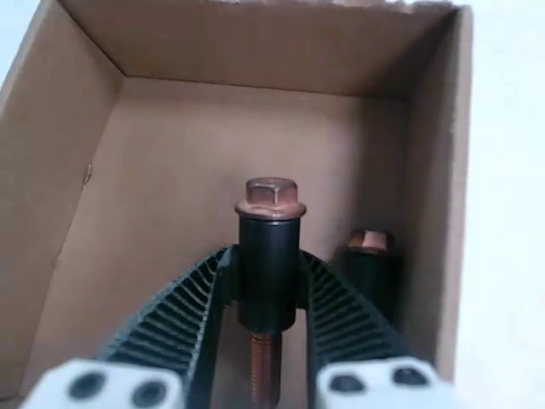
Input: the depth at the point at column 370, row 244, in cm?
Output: 13.3 centimeters.
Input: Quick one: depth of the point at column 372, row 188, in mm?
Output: 156 millimeters.
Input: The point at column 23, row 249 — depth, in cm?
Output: 15.0 centimeters.
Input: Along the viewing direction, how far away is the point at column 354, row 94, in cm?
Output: 16.5 centimeters.
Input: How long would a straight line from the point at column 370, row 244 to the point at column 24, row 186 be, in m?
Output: 0.131 meters.
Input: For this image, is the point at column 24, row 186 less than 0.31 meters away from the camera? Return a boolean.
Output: True
